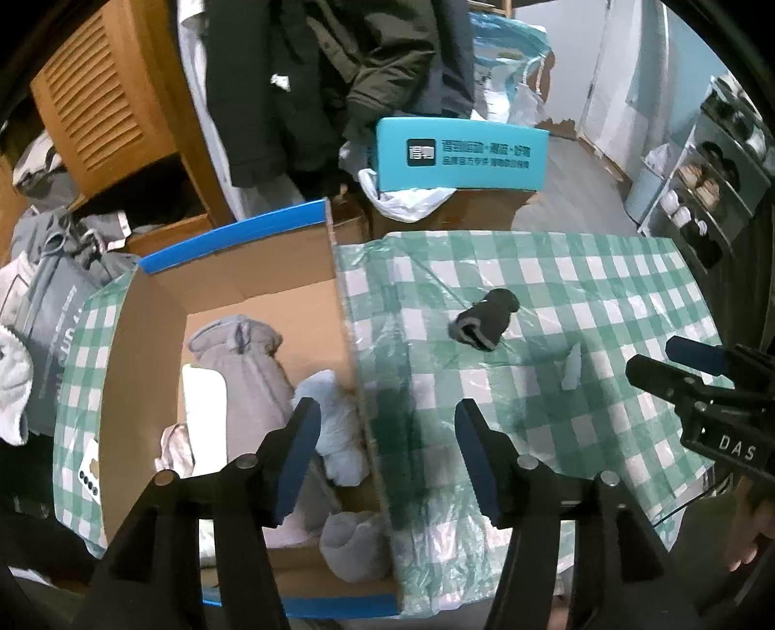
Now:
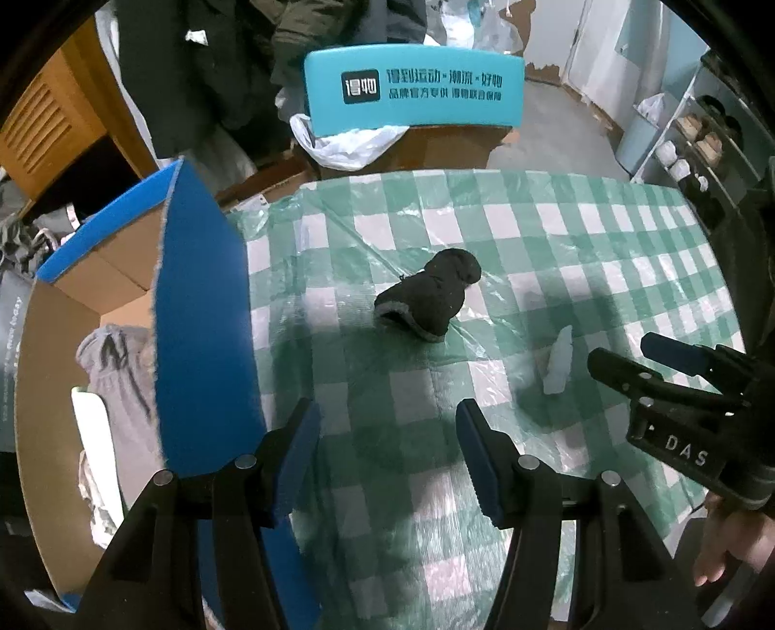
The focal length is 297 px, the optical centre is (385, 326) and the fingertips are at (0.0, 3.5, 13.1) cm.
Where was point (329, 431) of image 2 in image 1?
[419, 406]
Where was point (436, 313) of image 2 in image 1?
[495, 328]
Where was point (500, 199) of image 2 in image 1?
[530, 254]
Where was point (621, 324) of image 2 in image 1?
[618, 346]
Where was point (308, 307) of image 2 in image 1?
[403, 322]
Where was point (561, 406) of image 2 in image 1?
[575, 401]
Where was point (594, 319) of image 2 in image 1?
[597, 341]
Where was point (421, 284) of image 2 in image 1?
[486, 308]
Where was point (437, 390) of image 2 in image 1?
[491, 383]
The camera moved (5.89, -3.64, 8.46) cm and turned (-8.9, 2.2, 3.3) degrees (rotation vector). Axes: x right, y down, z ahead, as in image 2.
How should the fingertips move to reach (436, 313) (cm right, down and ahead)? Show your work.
Match in image 1: (495, 328)
Lens distortion: too large to triangulate
Depth ≈ 17.5 cm
Right of the camera = (x − centre x) × depth / focal length = (436 − 385) × 17.5 / 297 = 3.0 cm
Down from the camera = (y − centre y) × depth / focal length = (313 − 326) × 17.5 / 297 = -0.8 cm
Offset = (right, down, depth) − fingertips = (3.0, -0.8, 17.5) − (0.0, 3.5, 13.1) = (3.0, -4.3, 4.4) cm
Between the fingers? no
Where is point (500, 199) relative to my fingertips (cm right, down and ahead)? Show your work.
Match in image 1: (530, 254)
Lens distortion: too large to triangulate
Depth ≈ 24.5 cm
Right of the camera ≈ 10.7 cm
Down from the camera ≈ -11.9 cm
Offset = (right, down, depth) − fingertips = (10.7, -11.9, 24.5) − (0.0, 3.5, 13.1) = (10.7, -15.4, 11.4) cm
Between the fingers? no
